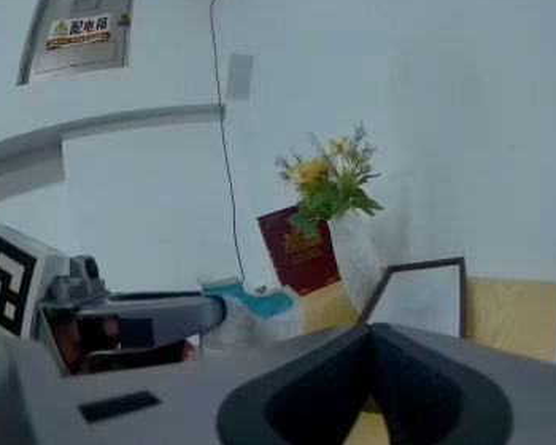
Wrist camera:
Q1. What's the range from the camera to the box near (418, 296) in inches?
A1. 10.5

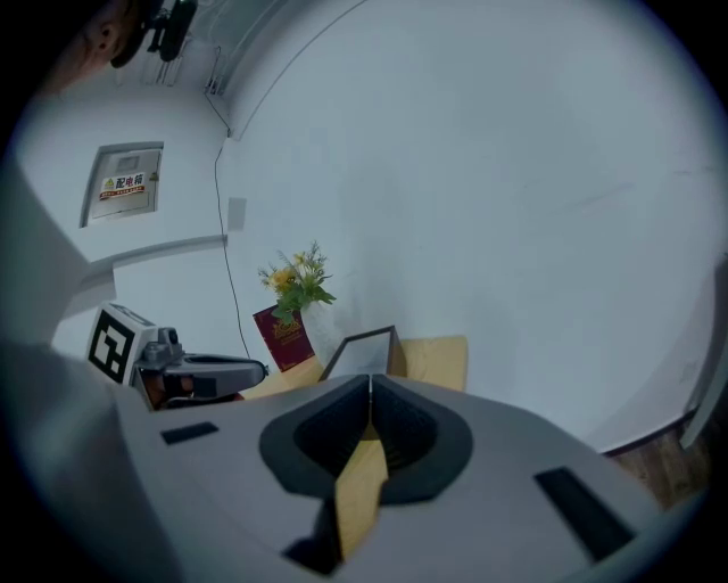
Q2. What's the range from the camera to the point at (250, 223) in inches?
A2. 32.9

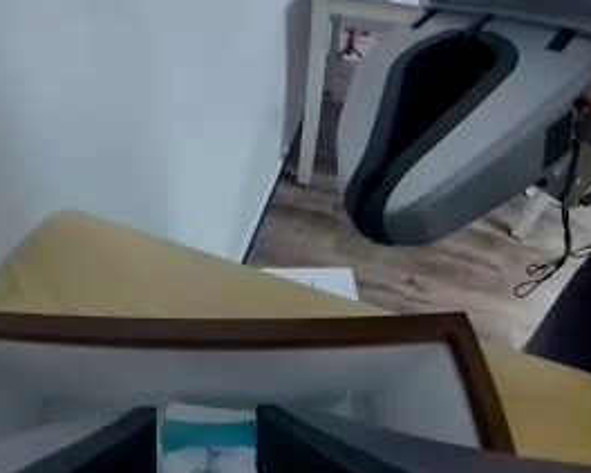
Q3. What's the range from the camera to the point at (211, 258) in inches?
A3. 9.3

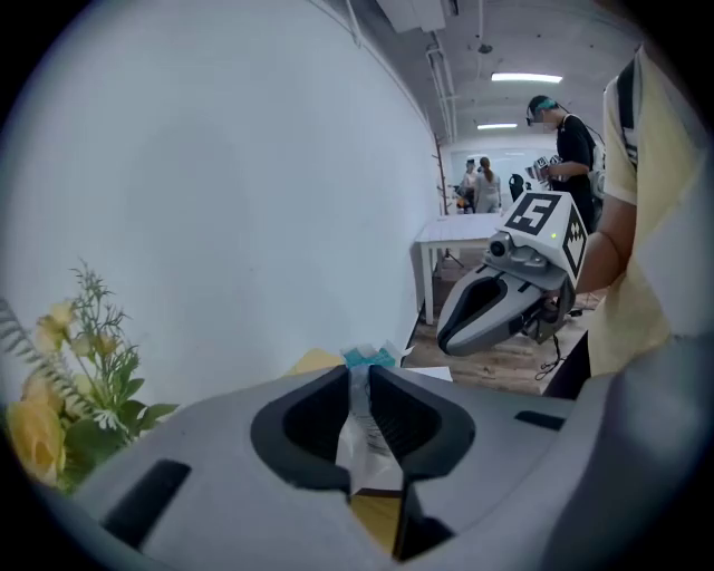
Q4. What's the range from the camera to the point at (244, 258) in inches?
A4. 10.6

